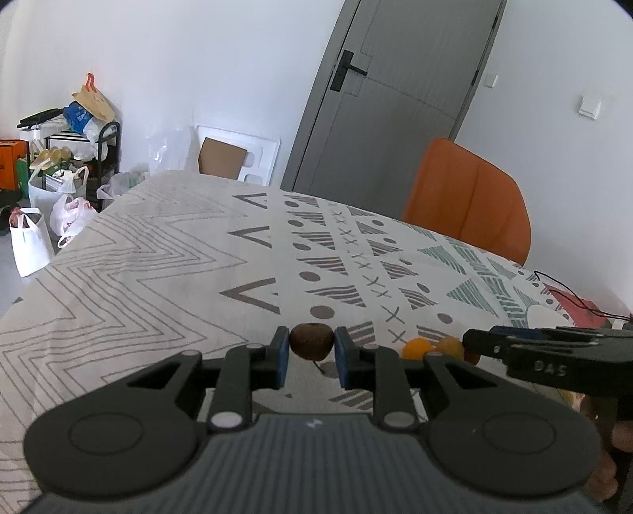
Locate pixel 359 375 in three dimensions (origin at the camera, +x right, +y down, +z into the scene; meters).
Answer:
(0.016, 0.039, 0.098)

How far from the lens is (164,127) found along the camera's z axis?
1.31 meters

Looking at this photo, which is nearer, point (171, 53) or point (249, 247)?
point (249, 247)

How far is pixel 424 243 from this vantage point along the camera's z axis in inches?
15.81

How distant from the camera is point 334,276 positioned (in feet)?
0.86

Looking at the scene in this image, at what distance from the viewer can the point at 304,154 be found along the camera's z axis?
150.0cm

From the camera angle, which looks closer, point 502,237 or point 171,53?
point 502,237

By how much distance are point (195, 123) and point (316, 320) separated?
4.932 feet

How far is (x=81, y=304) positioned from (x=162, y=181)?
217mm

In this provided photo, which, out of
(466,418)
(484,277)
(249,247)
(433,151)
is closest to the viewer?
(466,418)

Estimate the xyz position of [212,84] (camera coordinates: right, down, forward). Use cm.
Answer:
(-51.5, -91.1, 122.6)

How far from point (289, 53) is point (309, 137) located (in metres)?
0.47

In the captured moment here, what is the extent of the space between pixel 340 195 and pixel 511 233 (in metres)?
1.07

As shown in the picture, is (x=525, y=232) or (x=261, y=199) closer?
(x=261, y=199)

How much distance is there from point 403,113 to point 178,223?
1.52 metres

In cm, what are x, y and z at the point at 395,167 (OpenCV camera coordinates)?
(46.7, -55.5, 158.7)

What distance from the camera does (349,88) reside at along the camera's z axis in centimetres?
131.3

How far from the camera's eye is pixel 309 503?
0.04 m

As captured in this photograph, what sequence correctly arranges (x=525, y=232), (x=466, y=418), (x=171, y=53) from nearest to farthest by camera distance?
1. (x=466, y=418)
2. (x=525, y=232)
3. (x=171, y=53)

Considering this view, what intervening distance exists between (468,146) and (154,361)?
5.636ft

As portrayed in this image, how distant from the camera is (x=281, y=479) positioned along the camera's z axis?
4.2 centimetres

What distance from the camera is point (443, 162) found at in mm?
632

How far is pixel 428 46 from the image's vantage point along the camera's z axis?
117.9 centimetres
